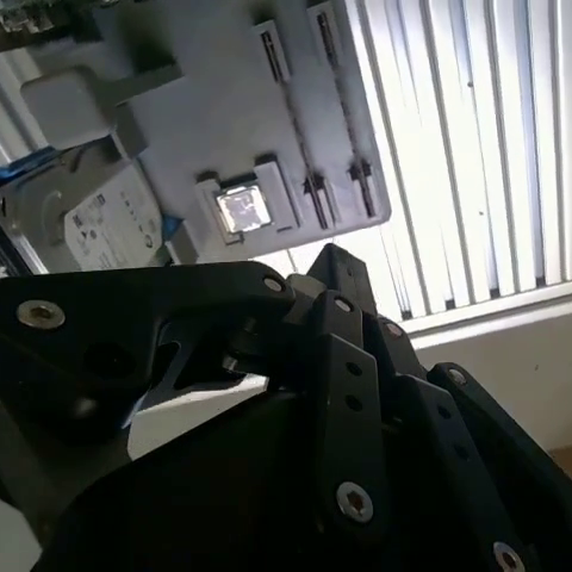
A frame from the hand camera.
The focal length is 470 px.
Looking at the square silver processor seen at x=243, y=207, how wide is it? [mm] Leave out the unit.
35
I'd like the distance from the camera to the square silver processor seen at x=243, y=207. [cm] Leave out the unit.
35.3
